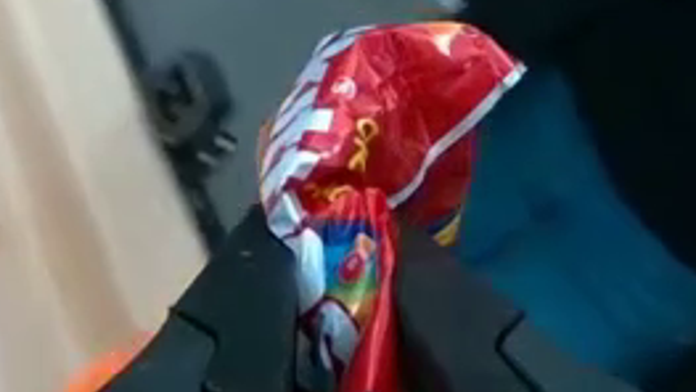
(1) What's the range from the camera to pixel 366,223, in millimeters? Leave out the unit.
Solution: 97
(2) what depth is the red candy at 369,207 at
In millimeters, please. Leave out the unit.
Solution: 99
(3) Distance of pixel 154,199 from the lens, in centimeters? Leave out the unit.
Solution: 51.3
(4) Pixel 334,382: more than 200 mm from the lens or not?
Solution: No.
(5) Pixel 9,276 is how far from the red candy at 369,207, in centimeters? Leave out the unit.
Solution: 38.0
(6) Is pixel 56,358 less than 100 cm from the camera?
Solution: Yes.
